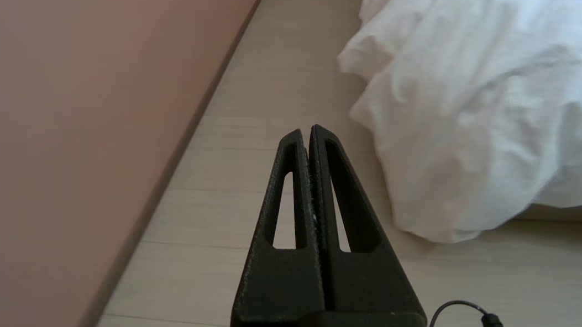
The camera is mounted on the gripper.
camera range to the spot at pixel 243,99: 143 cm
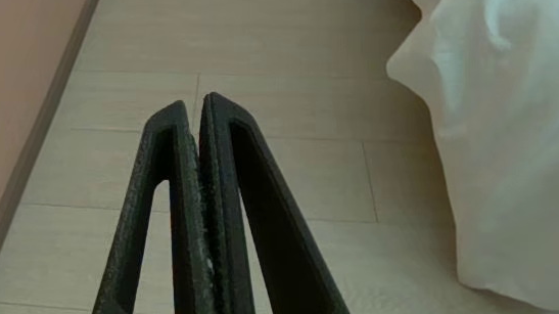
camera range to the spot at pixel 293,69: 137 cm
